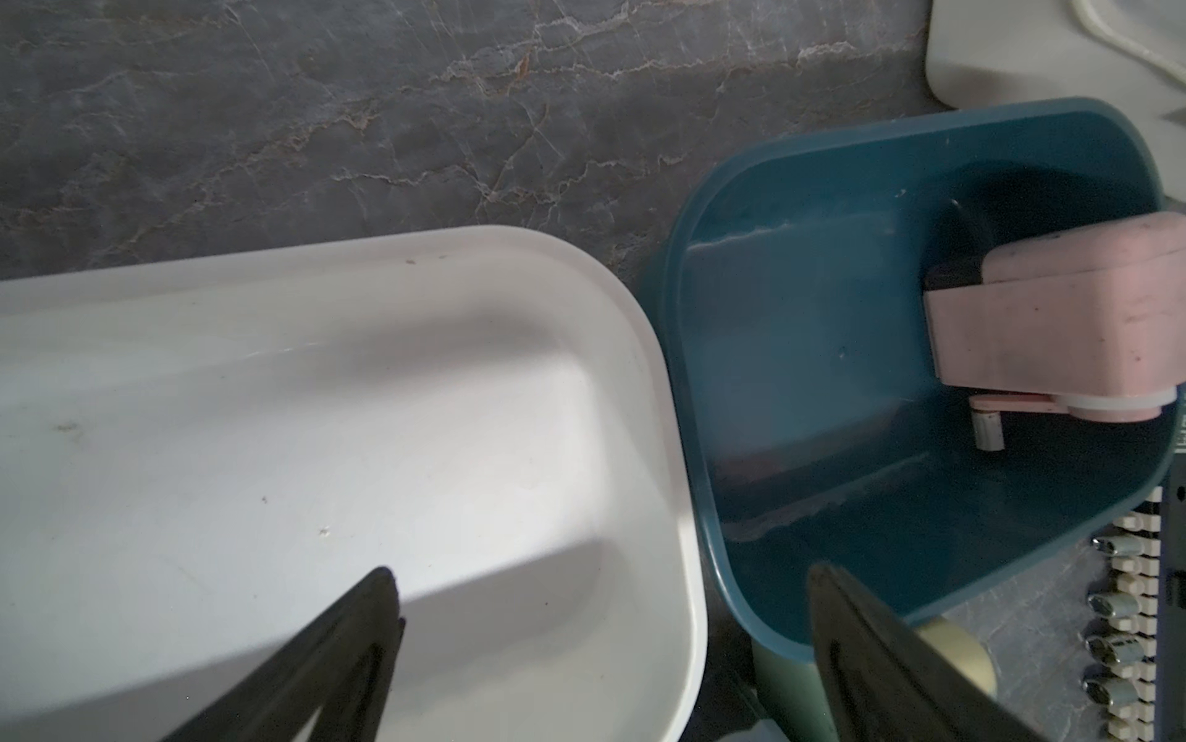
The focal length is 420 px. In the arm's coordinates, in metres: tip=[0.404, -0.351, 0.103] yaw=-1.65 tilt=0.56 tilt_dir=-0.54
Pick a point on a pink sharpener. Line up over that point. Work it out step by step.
Pink sharpener: at (1064, 328)
Where the gripper would land: (544, 492)
Offset right in the image ≈ 0.207 m
Offset up in the image ≈ 0.064 m
Image right, in the arm's axes = (cos(yaw), sin(yaw)) = (cos(-1.65), sin(-1.65)) = (-0.079, -0.997)
Image up, in the arm's axes = (-sin(yaw), cos(yaw)) = (0.997, -0.079)
Move = offset right × image right + offset up × image up = 0.207 × (-0.079, -0.997) + 0.064 × (0.997, -0.079) = (0.047, -0.211) m
Goal = tip + move = (0.404, -0.351) + (0.047, -0.211) = (0.451, -0.562) m
Length of the move = √(0.047² + (-0.211)²) = 0.216 m
Already lined up (within 0.02 m)? 0.216 ≥ 0.02, so no
